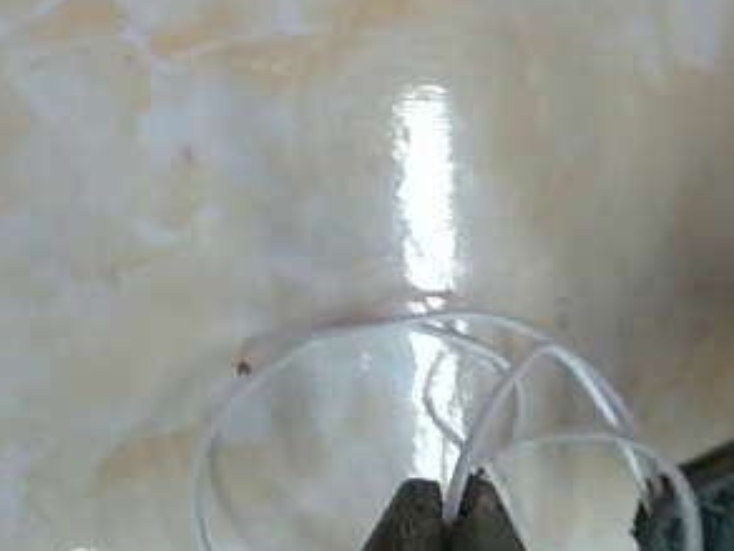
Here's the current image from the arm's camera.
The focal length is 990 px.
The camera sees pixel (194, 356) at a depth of 0.168 metres.
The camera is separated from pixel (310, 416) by 0.176 metres.
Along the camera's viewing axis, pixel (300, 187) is 0.170 metres out.
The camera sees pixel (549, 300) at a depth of 0.188 metres.
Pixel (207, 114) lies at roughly 0.164 metres from the camera.
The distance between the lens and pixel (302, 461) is 0.177 metres.
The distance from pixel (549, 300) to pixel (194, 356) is 0.068 metres.
